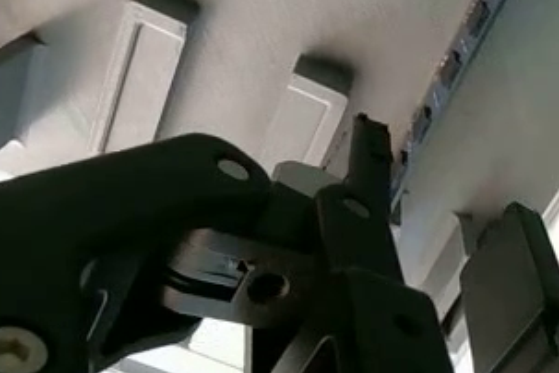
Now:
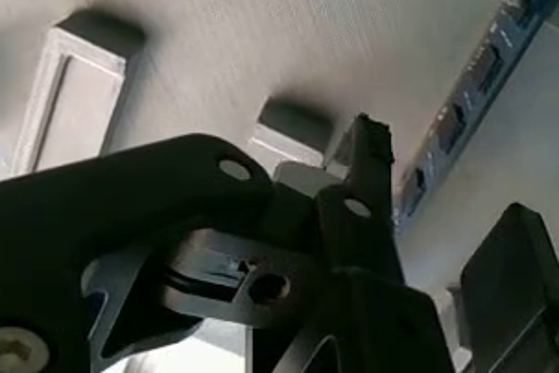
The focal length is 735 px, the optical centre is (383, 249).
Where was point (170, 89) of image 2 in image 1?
[220, 51]
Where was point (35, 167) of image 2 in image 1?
[112, 118]
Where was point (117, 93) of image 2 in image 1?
[178, 54]
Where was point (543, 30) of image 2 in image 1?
out of view
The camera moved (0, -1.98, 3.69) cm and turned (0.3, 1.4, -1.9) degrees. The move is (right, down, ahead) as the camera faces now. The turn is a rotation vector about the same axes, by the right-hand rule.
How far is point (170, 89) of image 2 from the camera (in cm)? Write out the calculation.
Same point in image 1: (220, 51)
Lens distortion: small
Without the rotation = (220, 51) rotated by (-0.3, -1.4, 1.9) degrees = (208, 48)
Shift in y = 48 - 89 = -41 px
Pixels from centre = 48 - 249 = -201 px
Depth = (focal length · move down - pixels from centre · move ahead) / shift = (735 · (-1.98) - (-201) · 3.69) / (-41) = (-1455.3 - (-741.69)) / (-41) = -713.61 / (-41) = 17.4 cm
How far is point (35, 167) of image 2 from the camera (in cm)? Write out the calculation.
Same point in image 1: (112, 118)
Lens distortion: small
Without the rotation = (112, 118) rotated by (-0.3, -1.4, 1.9) degrees = (96, 111)
Shift in x = 96 - 35 = 61 px
Pixels from centre = 96 - 383 = -287 px
Depth = (focal length · move right - pixels from centre · move ahead) / shift = (735 · 0 - (-287) · 3.69) / 61 = (0 - (-1059.03)) / 61 = 1059.03 / 61 = 17.4 cm
